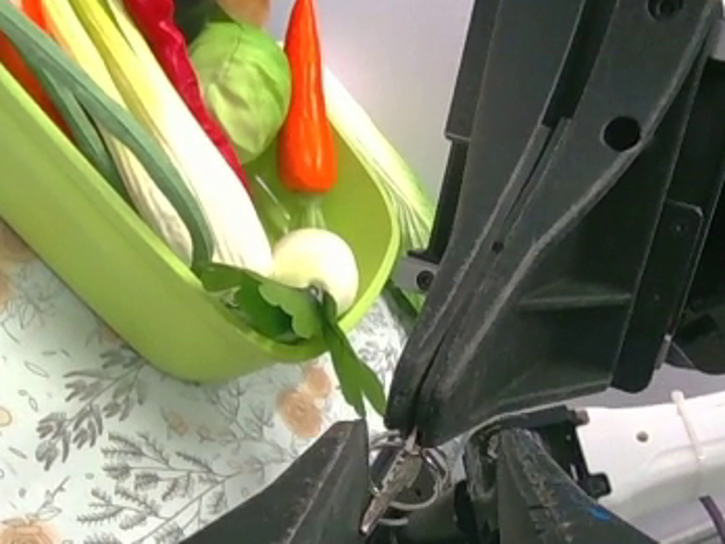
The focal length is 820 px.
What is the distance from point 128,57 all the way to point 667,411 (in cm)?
37.2

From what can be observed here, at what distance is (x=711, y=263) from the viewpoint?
0.968ft

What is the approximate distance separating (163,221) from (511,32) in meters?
0.273

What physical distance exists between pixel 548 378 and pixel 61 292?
1.090 feet

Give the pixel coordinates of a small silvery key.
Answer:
(401,474)

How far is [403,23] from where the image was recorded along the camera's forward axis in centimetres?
71.7

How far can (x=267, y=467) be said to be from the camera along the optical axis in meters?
0.493

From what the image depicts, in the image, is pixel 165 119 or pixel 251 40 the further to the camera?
pixel 251 40

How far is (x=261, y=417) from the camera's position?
51.3 cm

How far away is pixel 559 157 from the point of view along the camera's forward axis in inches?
6.92

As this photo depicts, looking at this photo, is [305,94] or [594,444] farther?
[305,94]

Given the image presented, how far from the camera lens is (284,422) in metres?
0.527

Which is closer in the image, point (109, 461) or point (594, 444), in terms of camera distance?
point (109, 461)

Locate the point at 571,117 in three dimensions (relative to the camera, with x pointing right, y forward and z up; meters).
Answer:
(0.048, 0.186, 0.035)

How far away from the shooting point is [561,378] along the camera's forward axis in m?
0.191

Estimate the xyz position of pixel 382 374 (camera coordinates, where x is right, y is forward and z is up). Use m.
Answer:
(0.016, 0.650, -0.082)

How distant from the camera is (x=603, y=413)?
18.80 inches

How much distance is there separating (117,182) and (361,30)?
36.5 cm
